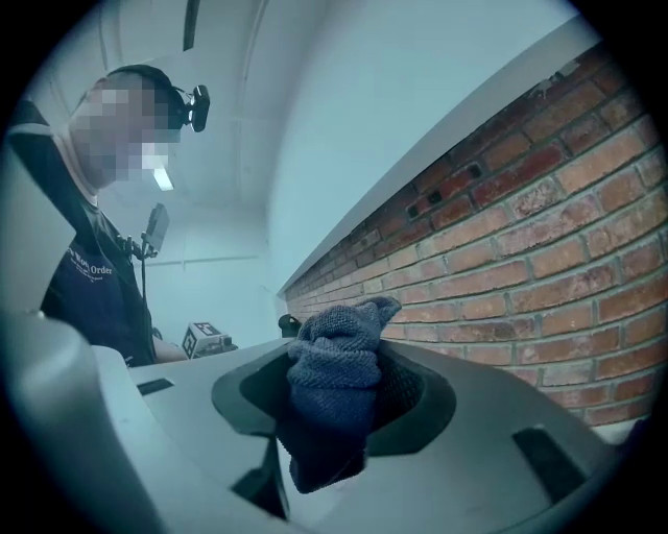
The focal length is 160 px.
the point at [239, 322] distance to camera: 2.22 m
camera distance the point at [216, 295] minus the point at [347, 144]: 1.73 m
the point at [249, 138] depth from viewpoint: 1.52 m
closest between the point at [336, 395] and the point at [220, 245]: the point at [336, 395]
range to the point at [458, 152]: 0.27 m
